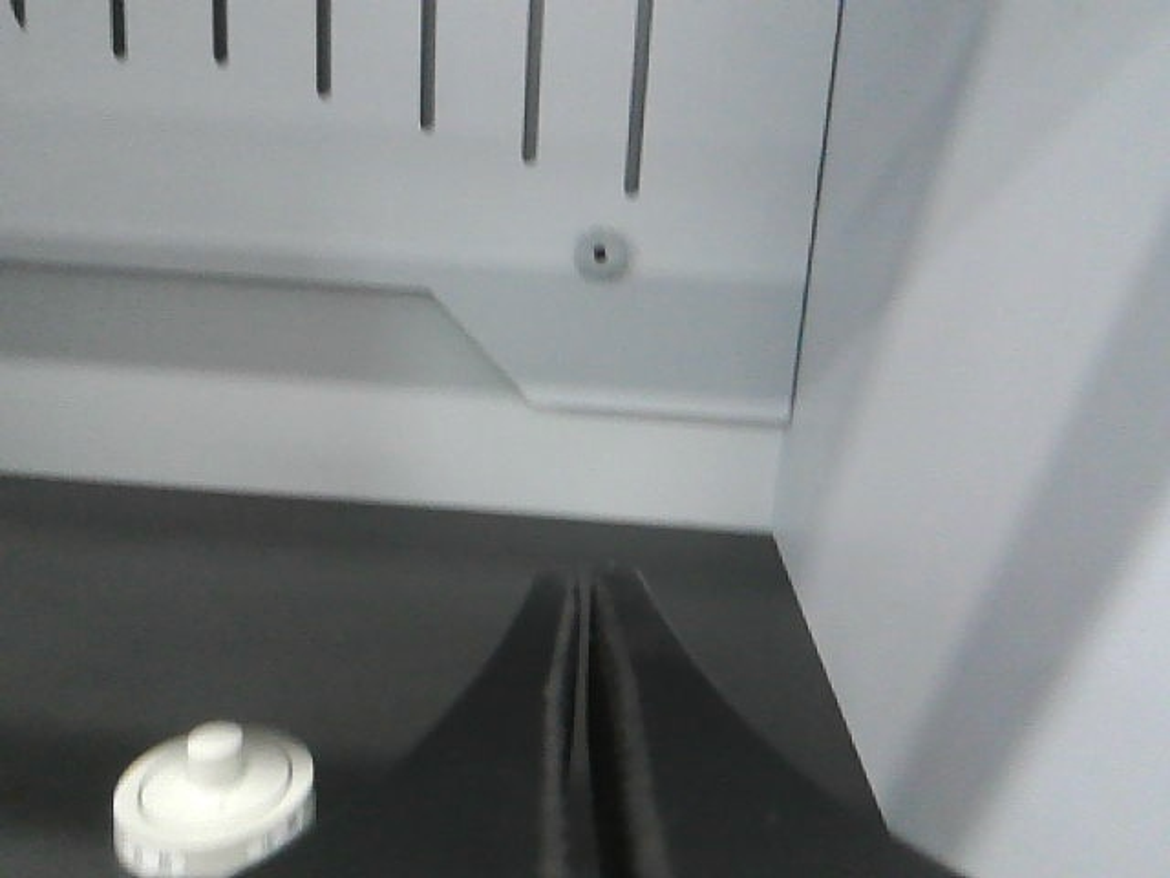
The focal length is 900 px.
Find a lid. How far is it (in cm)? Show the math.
Pixel: (212, 798)
Endpoints: (114, 799), (315, 799)
Size in the image = 315 - 114 = 201 px
Physical size ≈ 8.3 cm
Depth = focal length * physical size / size in the image = 900 * 8.3 / 201 = 37.2 cm
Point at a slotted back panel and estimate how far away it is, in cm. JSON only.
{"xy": [368, 183], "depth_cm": 85.8}
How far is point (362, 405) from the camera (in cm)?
94.5
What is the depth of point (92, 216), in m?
0.89
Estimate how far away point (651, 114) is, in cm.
81.9
